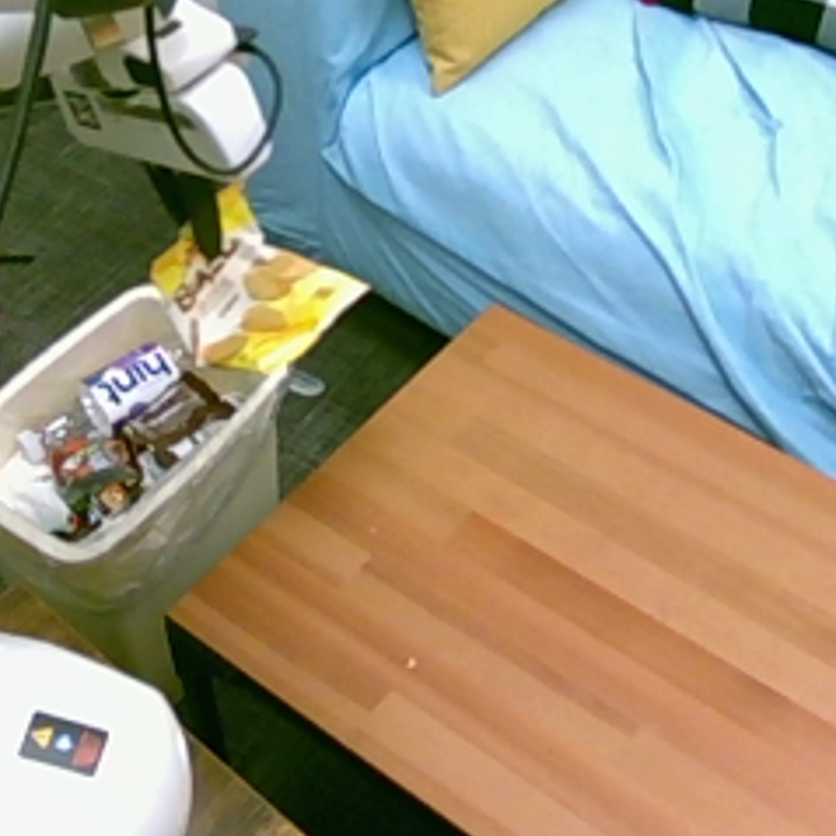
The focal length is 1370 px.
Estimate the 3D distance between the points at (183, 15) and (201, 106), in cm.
6.8
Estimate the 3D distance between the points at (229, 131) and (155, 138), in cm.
8.0
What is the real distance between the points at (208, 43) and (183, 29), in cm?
2.0
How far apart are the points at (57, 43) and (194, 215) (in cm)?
23.5
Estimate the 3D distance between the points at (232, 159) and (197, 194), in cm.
10.0
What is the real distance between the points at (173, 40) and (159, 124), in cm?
7.7
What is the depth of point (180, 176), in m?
1.021
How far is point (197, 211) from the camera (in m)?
1.047
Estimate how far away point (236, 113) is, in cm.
94.1
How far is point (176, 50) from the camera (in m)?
0.911
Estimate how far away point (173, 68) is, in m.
0.907
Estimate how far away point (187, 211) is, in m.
1.049
